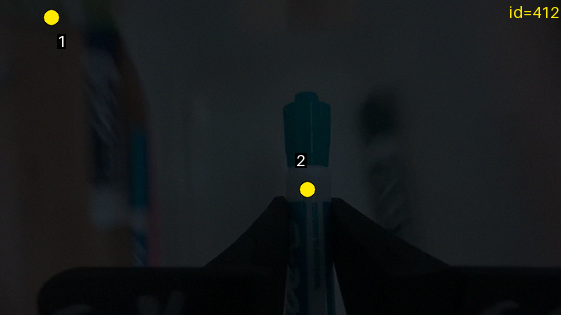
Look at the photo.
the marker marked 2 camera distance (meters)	0.091
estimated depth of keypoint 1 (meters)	0.171
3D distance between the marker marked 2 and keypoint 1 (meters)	0.195
